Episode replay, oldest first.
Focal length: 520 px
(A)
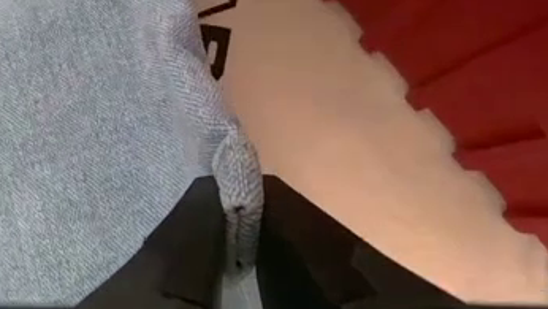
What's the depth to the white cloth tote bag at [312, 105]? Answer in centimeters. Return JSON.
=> {"value_cm": 23.6}
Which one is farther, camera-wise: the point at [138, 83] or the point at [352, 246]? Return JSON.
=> {"value": "point at [138, 83]"}
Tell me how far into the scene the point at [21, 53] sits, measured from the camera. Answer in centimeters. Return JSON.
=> {"value_cm": 18.1}
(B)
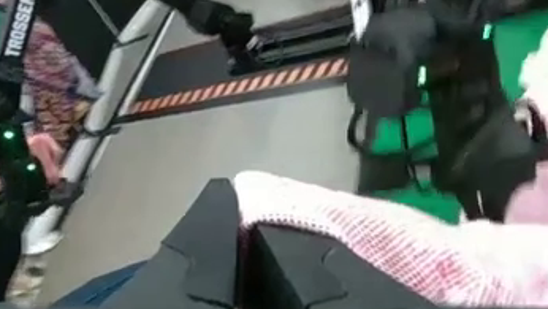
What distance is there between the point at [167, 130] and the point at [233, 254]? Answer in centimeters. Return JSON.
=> {"value_cm": 246.9}
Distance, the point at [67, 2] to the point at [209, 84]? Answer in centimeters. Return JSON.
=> {"value_cm": 97.0}
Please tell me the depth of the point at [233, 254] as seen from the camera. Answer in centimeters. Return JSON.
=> {"value_cm": 7.2}
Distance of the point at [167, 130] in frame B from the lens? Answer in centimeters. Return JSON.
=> {"value_cm": 248.2}
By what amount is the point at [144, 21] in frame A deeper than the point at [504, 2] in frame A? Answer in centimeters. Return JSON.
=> {"value_cm": 2.5}
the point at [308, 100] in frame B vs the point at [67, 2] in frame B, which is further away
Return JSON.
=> {"value": "point at [67, 2] in frame B"}
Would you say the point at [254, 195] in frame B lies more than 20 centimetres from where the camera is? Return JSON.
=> {"value": false}
